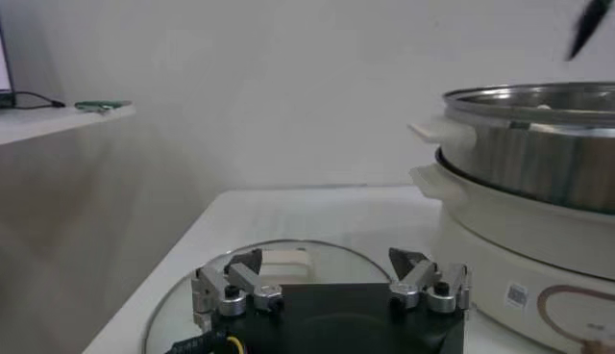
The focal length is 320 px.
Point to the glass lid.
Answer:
(288, 258)

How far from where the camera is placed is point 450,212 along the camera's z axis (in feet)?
1.15

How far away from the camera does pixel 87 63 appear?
0.66 meters

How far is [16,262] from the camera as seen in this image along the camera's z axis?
0.83 meters

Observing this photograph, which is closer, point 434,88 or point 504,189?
point 504,189

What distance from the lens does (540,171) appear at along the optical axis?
0.24m

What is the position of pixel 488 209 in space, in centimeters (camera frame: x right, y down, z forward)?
(16.6, 2.7, 29.3)

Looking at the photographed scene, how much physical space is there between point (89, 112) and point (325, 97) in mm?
413

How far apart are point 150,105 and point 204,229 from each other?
32.4 cm

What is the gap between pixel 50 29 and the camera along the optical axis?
2.114 ft

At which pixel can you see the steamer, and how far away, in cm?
[538, 154], 24.2 cm

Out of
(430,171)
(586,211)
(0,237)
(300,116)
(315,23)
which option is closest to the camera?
(586,211)

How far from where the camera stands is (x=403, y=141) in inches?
26.47

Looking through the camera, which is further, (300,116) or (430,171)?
(300,116)

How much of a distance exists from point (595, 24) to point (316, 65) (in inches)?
20.50

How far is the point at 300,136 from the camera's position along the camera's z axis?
683mm

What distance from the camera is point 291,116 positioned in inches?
26.40

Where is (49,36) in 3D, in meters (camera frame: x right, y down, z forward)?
(-0.542, -0.298, 0.649)

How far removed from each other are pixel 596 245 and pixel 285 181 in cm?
55.6
